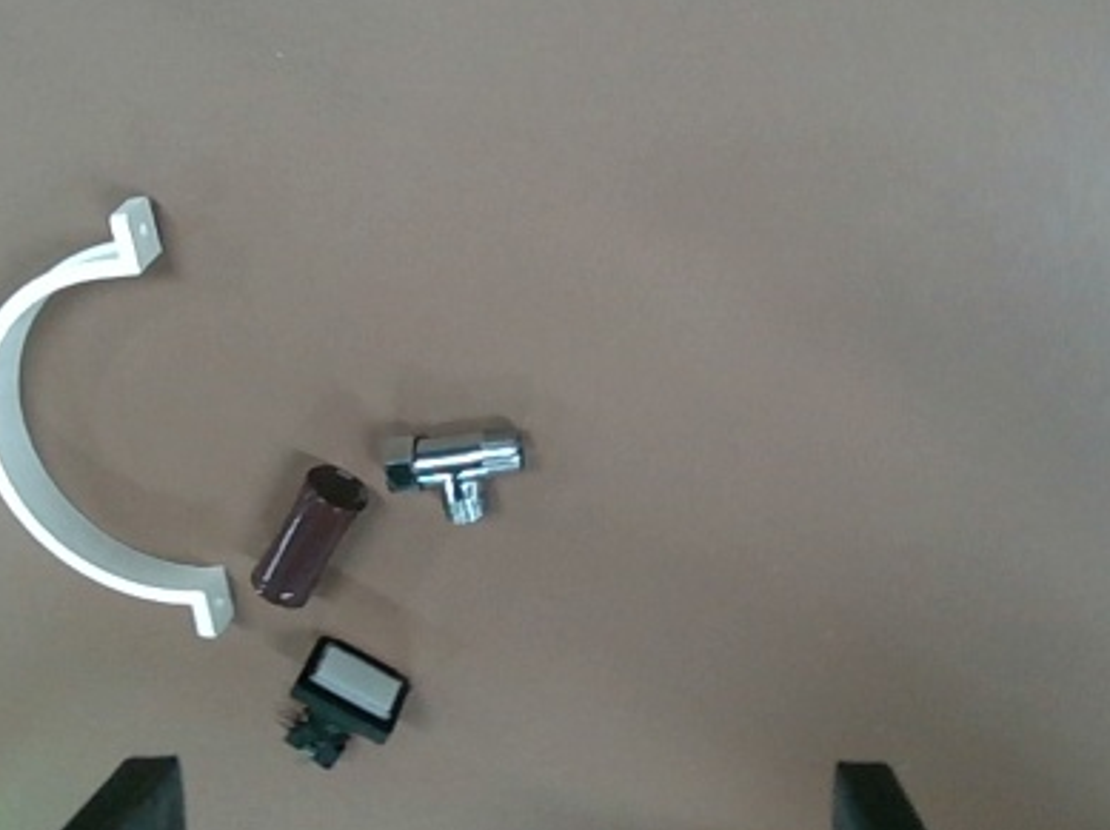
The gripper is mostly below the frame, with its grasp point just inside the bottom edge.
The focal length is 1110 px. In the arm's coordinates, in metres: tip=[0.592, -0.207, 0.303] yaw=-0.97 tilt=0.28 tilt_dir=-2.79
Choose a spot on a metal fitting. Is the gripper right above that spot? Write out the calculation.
Metal fitting: at (457, 463)
Spot straight below the gripper: (601, 293)
Error right in the image ≈ -0.061 m
Error up in the image ≈ -0.069 m
Image right, in the arm's axes = (cos(yaw), sin(yaw)) = (cos(-0.97), sin(-0.97)) = (0.565, -0.825)
Image up, in the arm's axes = (-sin(yaw), cos(yaw)) = (0.825, 0.565)
Move = error right × image right + error up × image up = -0.061 × (0.565, -0.825) + (-0.069) × (0.825, 0.565) = (-0.091, 0.011) m
New position = tip + move = (0.592, -0.207) + (-0.091, 0.011) = (0.501, -0.196) m
Length of the move = √((-0.091)² + 0.011²) = 0.092 m
Lined up (within 0.02 m)? 0.092 ≥ 0.02, so no
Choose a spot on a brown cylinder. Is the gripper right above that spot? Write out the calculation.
Brown cylinder: at (329, 500)
Spot straight below the gripper: (601, 293)
Error right in the image ≈ -0.117 m
Error up in the image ≈ -0.086 m
Image right, in the arm's axes = (cos(yaw), sin(yaw)) = (cos(-0.97), sin(-0.97)) = (0.565, -0.825)
Image up, in the arm's axes = (-sin(yaw), cos(yaw)) = (0.825, 0.565)
Move = error right × image right + error up × image up = -0.117 × (0.565, -0.825) + (-0.086) × (0.825, 0.565) = (-0.137, 0.048) m
New position = tip + move = (0.592, -0.207) + (-0.137, 0.048) = (0.455, -0.159) m
Length of the move = √((-0.137)² + 0.048²) = 0.145 m
Lined up (within 0.02 m)? 0.145 ≥ 0.02, so no
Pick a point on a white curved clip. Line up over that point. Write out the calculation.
White curved clip: at (58, 523)
Spot straight below the gripper: (601, 293)
Error right in the image ≈ -0.247 m
Error up in the image ≈ -0.104 m
Image right, in the arm's axes = (cos(yaw), sin(yaw)) = (cos(-0.97), sin(-0.97)) = (0.565, -0.825)
Image up, in the arm's axes = (-sin(yaw), cos(yaw)) = (0.825, 0.565)
Move = error right × image right + error up × image up = -0.247 × (0.565, -0.825) + (-0.104) × (0.825, 0.565) = (-0.225, 0.145) m
New position = tip + move = (0.592, -0.207) + (-0.225, 0.145) = (0.367, -0.062) m
Length of the move = √((-0.225)² + 0.145²) = 0.268 m
Lined up to begin with (within 0.02 m)? 0.268 ≥ 0.02, so no
